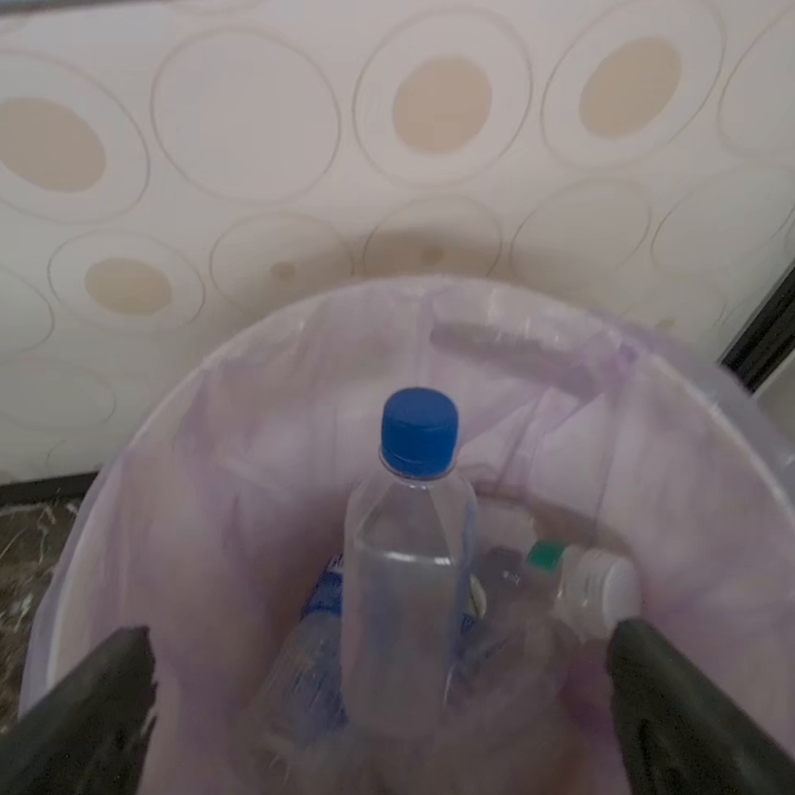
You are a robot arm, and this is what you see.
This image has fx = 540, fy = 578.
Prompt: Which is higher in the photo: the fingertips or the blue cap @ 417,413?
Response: The blue cap @ 417,413.

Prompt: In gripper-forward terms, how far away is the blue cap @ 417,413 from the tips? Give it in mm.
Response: 121 millimeters.

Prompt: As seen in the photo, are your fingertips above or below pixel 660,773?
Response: Above.

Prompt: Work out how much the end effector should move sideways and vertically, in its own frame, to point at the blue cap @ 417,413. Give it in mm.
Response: Right: 17 millimeters, then down: 35 millimeters.

